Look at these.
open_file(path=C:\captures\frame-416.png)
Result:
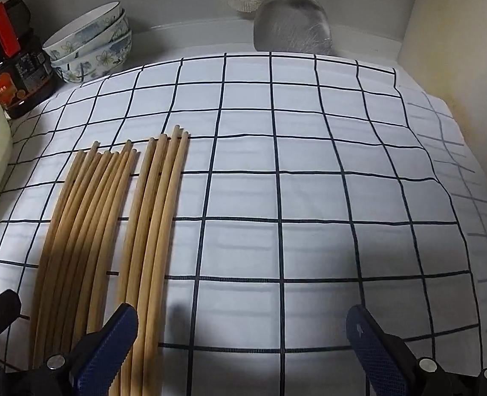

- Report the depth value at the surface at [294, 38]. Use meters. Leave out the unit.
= 0.261
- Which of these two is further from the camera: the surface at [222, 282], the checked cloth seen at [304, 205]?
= checked cloth seen at [304, 205]
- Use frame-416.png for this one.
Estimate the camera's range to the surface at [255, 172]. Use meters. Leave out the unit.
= 0.188
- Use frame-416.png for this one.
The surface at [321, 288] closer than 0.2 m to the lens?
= yes
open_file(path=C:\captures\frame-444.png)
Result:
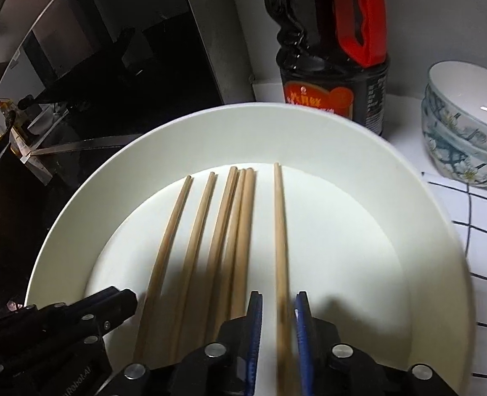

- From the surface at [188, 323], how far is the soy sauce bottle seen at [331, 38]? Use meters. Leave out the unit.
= 0.236
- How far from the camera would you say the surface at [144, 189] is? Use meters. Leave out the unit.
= 0.242
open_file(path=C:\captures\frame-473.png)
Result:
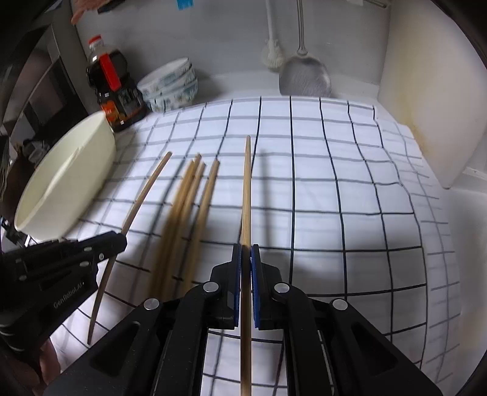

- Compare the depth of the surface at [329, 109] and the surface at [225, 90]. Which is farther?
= surface at [225, 90]
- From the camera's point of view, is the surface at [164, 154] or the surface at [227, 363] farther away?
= surface at [164, 154]
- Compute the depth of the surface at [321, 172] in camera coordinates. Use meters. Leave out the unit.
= 0.196
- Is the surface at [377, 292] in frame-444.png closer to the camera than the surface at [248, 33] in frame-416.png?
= yes
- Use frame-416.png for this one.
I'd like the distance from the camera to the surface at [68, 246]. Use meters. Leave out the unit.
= 0.151
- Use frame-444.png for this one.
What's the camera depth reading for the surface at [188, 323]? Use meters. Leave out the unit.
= 0.158
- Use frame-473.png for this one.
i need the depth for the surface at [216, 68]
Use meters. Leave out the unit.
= 0.329
